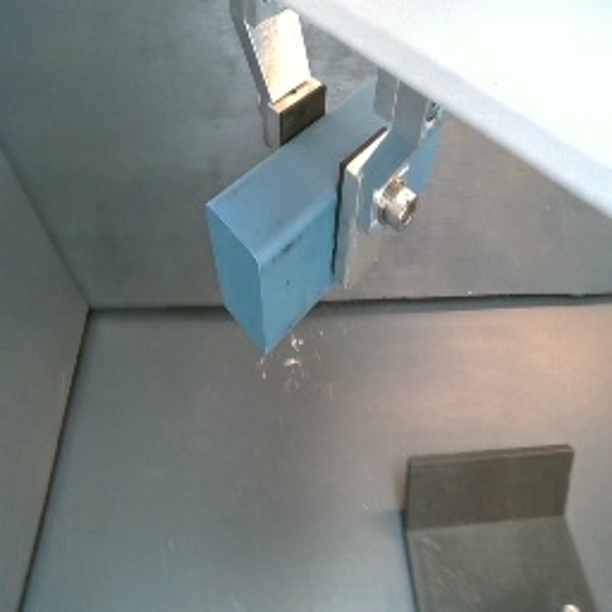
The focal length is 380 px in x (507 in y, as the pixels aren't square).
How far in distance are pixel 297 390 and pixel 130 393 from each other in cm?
13.4

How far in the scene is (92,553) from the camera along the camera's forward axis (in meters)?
0.246

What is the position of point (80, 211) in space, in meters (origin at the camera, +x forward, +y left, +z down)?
(0.308, 0.182, -0.060)

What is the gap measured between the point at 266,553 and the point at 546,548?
0.635 ft

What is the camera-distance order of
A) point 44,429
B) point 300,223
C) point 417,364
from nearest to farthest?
point 300,223 < point 44,429 < point 417,364

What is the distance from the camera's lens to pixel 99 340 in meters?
0.316

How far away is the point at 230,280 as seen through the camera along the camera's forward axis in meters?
0.135

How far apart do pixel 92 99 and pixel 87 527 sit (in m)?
0.243

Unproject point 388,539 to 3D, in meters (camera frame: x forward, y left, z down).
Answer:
(0.261, -0.063, 0.121)

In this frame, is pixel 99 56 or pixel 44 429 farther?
pixel 99 56

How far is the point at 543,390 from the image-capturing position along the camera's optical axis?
31.9 centimetres

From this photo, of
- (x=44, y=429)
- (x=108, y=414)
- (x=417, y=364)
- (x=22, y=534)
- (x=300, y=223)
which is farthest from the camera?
(x=417, y=364)

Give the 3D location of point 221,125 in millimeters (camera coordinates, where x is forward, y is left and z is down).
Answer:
(309, 64, -114)

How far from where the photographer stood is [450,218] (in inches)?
13.25

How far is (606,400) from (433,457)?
0.186m

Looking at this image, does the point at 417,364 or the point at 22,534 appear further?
the point at 417,364

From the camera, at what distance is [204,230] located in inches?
12.55

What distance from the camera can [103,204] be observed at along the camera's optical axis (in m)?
0.309

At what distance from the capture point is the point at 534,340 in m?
0.342

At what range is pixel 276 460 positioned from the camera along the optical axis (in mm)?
281

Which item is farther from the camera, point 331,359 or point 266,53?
point 331,359

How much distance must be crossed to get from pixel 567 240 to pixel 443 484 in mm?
231

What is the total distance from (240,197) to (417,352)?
24.5 cm
